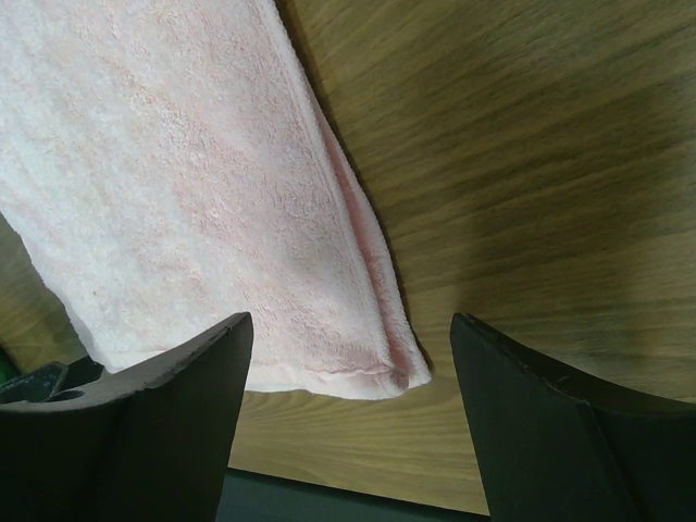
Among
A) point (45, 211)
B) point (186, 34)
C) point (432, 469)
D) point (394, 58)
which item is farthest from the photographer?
point (45, 211)

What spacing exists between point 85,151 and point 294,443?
0.187m

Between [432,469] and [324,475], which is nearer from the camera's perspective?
[432,469]

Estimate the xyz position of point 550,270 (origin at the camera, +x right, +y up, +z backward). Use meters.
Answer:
(0.054, -0.007, -0.115)

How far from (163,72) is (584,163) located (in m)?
0.138

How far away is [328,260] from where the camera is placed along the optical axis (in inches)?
5.68

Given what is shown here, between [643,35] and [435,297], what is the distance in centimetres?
8.6

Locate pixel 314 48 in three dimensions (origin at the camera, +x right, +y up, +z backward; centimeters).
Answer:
(-1.2, 5.7, -12.2)

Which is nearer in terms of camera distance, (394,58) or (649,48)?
(649,48)

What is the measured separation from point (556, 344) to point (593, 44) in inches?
3.18

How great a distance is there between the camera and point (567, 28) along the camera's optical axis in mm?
90

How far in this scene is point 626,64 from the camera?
3.45 inches

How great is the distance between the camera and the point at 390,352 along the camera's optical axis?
0.487 ft

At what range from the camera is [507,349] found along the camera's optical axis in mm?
96

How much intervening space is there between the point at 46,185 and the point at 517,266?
0.237 m

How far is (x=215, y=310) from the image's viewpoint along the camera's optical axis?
0.192 metres

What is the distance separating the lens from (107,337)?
0.838 feet

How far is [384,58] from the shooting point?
11.3cm

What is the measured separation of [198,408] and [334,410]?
11.9cm

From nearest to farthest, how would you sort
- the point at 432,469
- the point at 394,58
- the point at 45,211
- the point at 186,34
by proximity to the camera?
1. the point at 394,58
2. the point at 186,34
3. the point at 432,469
4. the point at 45,211

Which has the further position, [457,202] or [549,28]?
[457,202]

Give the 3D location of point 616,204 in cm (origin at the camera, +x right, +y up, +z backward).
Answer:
(6.3, 0.9, -10.0)

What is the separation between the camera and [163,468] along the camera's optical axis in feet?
0.247
